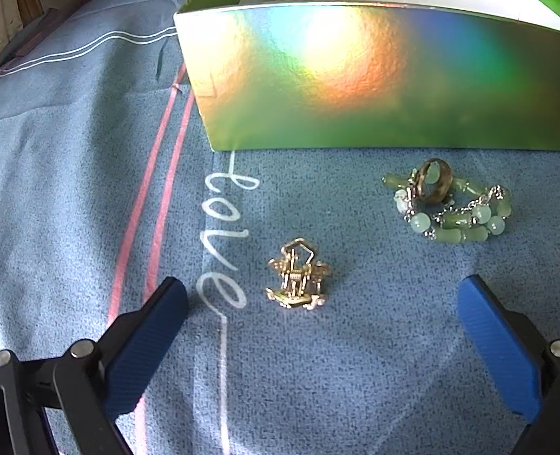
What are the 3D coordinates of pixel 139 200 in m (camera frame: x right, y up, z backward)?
(-0.067, 0.011, -0.149)

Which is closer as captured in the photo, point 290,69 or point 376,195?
point 290,69

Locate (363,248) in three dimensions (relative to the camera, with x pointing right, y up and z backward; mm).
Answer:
(32, -8, -126)

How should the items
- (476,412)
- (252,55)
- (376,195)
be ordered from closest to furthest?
(476,412) → (252,55) → (376,195)

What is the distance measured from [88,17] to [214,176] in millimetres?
383

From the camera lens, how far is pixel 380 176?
0.470 feet

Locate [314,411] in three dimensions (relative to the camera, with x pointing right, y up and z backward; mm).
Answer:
(9, -61, -97)

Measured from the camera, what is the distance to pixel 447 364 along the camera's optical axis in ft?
0.320

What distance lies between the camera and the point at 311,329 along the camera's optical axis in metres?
0.112

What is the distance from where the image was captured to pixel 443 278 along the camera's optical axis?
11.5 cm

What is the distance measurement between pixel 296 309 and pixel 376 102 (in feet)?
0.287

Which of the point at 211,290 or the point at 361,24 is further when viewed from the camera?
the point at 211,290

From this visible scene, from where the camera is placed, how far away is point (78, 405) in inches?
2.06

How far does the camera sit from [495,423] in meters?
0.082

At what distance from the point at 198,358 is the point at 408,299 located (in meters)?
0.077

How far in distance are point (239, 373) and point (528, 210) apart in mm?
142

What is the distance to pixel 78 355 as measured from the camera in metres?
0.068

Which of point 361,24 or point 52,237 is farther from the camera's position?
point 52,237

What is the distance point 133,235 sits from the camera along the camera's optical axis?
0.138 m

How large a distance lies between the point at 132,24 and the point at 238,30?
261 mm

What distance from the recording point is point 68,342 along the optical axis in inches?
4.46

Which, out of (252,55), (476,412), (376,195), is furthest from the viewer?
(376,195)
